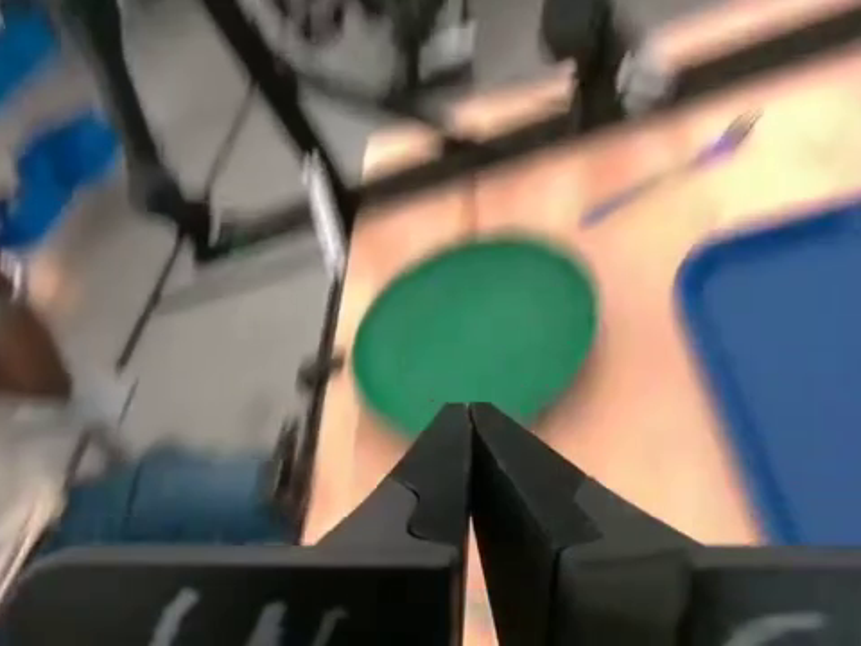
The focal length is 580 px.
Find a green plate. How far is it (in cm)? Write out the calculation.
Location: (479, 323)
Opposite edges: (354, 350), (597, 320)
Size in pixels = √((597 − 354)² + (350 − 320)²) = 245 px
Real size ≈ 24.2 cm
Distance from the camera = focal length × real size / size in pixels = 580 × 24.2 / 245 = 57.3 cm
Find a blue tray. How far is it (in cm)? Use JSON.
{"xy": [829, 298], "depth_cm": 45.9}
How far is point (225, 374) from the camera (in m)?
2.162
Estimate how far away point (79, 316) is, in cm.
297.3
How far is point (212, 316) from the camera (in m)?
2.453
